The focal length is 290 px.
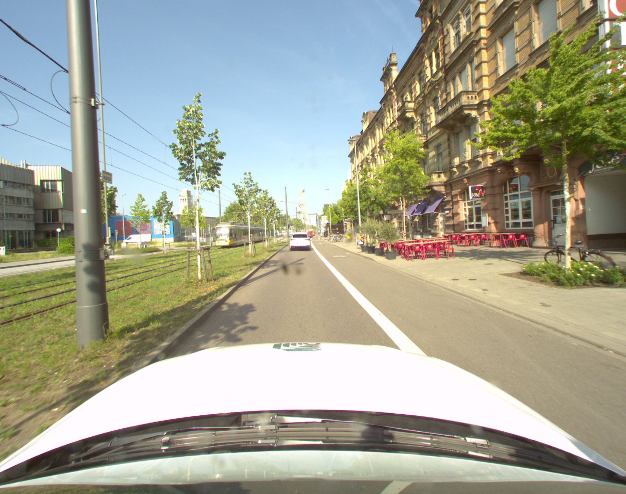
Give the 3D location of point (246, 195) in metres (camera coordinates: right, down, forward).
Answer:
(-4.45, -3.40, 19.07)

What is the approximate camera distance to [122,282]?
33.0 feet

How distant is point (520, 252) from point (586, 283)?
7317 millimetres

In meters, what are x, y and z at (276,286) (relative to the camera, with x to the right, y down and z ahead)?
(-1.05, 1.11, 8.32)

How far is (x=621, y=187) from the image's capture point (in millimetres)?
12992

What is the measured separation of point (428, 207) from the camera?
27346 millimetres

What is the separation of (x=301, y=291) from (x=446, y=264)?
685cm

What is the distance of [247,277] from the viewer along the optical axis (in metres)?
9.79

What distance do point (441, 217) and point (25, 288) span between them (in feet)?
84.0

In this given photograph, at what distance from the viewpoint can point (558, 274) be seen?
751 cm

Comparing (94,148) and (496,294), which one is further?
(496,294)

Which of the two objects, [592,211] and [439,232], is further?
[439,232]

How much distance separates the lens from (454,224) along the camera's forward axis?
2214 centimetres

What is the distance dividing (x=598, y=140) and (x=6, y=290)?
60.5 feet

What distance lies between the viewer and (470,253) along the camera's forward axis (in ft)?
48.7

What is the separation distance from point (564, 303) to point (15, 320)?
1065 centimetres

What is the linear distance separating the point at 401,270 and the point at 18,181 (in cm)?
6915

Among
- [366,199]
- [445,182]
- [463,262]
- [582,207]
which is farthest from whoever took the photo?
[366,199]

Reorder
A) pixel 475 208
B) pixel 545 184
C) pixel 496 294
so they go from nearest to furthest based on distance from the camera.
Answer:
pixel 496 294
pixel 545 184
pixel 475 208

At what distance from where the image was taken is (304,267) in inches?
522

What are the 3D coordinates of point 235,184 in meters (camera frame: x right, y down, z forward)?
(-5.07, -3.98, 18.44)

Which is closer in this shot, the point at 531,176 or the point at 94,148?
the point at 94,148

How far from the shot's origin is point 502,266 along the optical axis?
10.3 m
